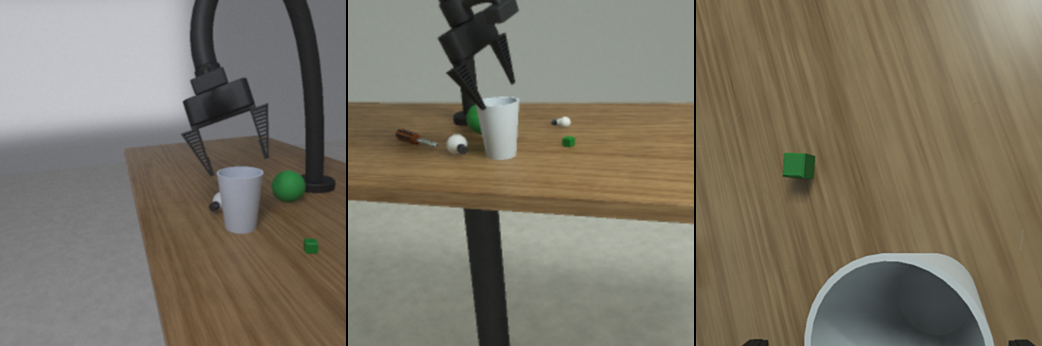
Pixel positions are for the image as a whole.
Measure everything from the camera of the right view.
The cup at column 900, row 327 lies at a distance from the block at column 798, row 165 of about 129 millimeters.
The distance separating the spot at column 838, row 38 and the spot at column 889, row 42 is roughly 42 millimeters.
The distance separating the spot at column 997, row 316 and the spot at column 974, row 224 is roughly 58 millimeters.
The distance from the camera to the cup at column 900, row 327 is 223 millimeters.
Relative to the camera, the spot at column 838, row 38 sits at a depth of 277 millimeters.
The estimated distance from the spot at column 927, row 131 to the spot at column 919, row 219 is 61 millimeters.
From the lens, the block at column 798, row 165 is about 258 millimeters away.
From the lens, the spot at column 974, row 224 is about 230 millimeters away.
